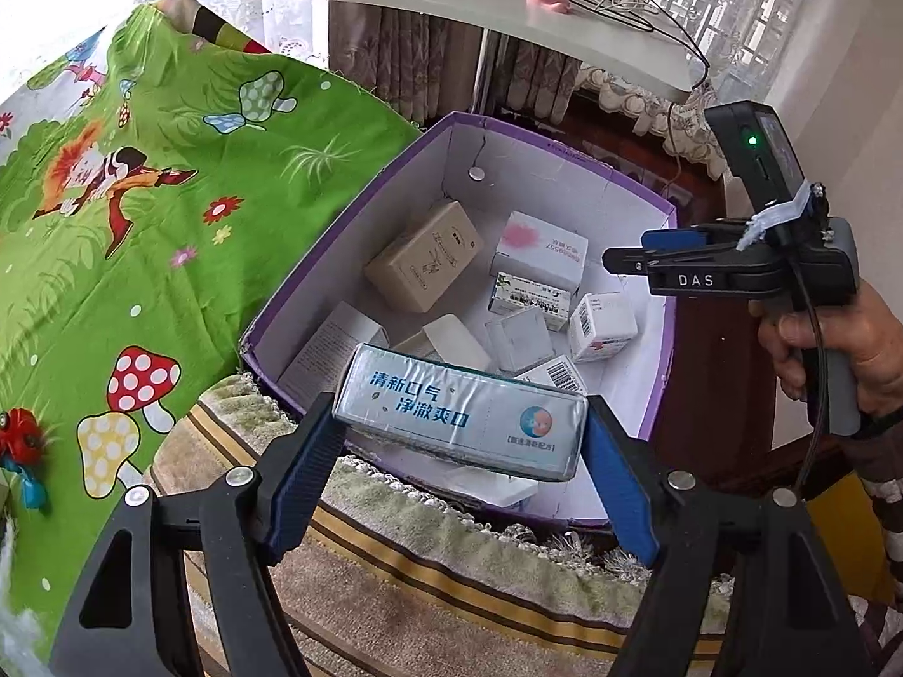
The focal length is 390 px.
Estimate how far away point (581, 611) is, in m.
0.101
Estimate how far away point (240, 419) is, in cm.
16.0
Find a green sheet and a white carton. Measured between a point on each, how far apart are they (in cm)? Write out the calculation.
Green sheet: pixel (142, 194), depth ≈ 27.1 cm
White carton: pixel (534, 249), depth ≈ 37.8 cm
Difference across the image ≈ 37.5 cm
Depth difference = 37.8 - 27.1 = 10.7 cm
Total distance = √(difference across the image² + depth difference²) = √(37.5² + 10.7²) = 39.0 cm
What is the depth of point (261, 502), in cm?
6.7
